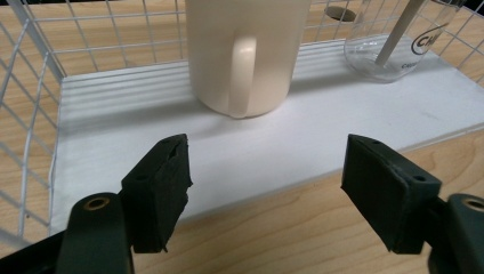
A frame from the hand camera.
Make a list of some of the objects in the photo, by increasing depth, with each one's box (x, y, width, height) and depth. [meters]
white mug: [186, 0, 124, 118]; 0.129 m
white board: [53, 41, 431, 191]; 0.186 m
white wire rack: [0, 0, 484, 257]; 0.190 m
clear glass cup: [345, 0, 121, 82]; 0.209 m

